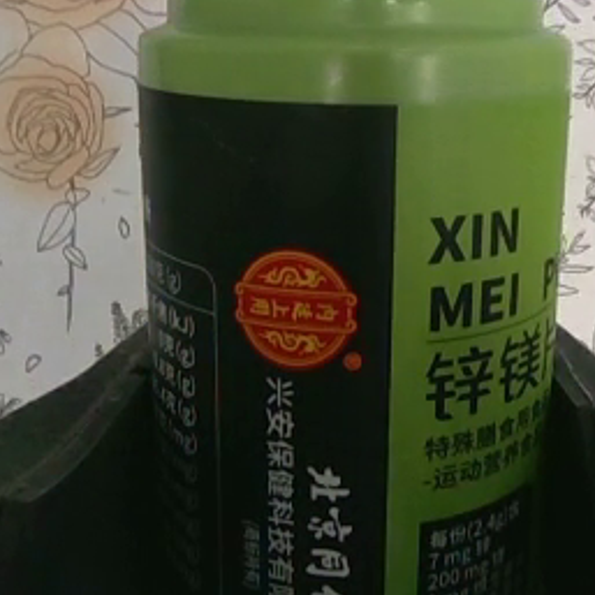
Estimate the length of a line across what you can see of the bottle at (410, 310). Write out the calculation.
Real span ~ 4.4 cm
Opposite edges: (149, 310), (554, 310)
Span in pixels = 554 - 149 = 405 px
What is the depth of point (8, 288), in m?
0.198
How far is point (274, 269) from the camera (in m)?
0.086
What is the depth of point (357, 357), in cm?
8.7
